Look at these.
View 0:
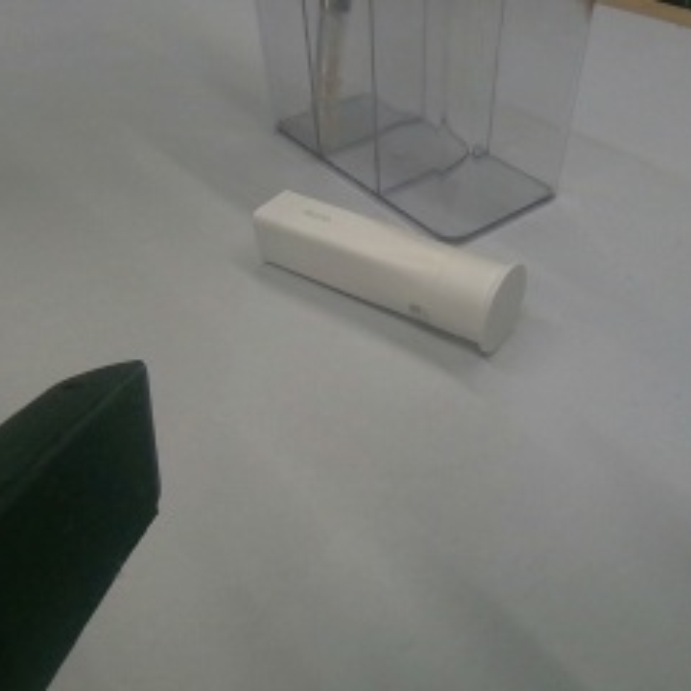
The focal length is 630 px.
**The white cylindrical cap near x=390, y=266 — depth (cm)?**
~18.2 centimetres

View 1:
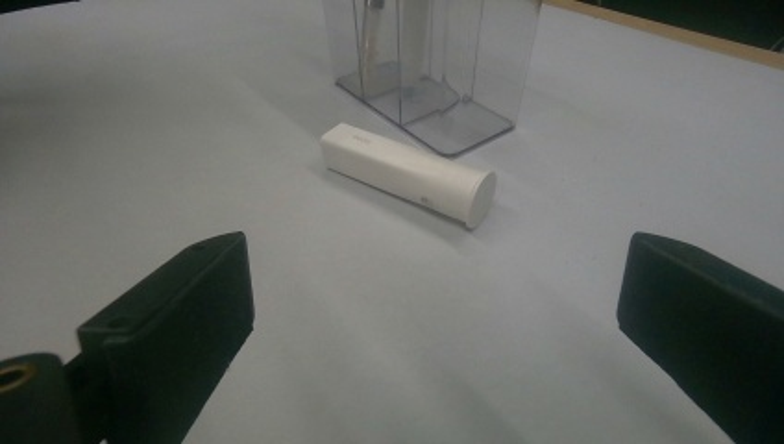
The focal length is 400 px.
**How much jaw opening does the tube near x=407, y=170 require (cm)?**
~2.3 centimetres

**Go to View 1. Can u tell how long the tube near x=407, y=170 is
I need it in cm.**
~9.0 centimetres

